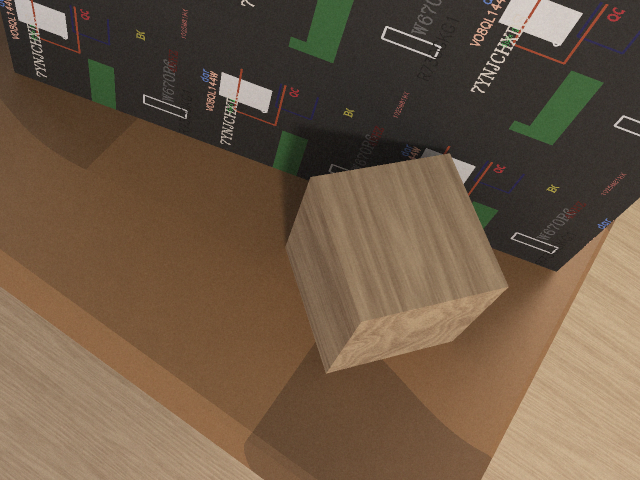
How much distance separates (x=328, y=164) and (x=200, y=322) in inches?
2.40

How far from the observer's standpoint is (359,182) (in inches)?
7.81

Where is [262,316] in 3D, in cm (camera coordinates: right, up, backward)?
(-1.6, -2.2, -22.0)

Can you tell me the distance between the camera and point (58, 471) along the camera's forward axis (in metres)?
0.82

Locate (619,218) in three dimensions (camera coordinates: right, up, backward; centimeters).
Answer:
(43.8, 3.1, -112.5)

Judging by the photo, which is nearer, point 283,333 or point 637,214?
point 283,333

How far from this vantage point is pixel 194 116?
23.2 centimetres

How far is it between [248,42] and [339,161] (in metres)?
0.05

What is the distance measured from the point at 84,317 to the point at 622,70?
15.0 cm

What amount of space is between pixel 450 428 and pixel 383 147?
0.08 metres

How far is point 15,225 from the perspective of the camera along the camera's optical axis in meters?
0.22

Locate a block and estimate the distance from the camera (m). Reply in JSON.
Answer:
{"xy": [390, 260], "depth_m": 0.190}

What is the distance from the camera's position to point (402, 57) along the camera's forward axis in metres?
0.19

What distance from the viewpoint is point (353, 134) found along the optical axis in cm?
21.7

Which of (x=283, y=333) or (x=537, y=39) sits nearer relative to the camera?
(x=537, y=39)

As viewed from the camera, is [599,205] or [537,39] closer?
[537,39]

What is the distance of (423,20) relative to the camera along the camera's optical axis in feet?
0.57

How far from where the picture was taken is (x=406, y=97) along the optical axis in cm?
19.8
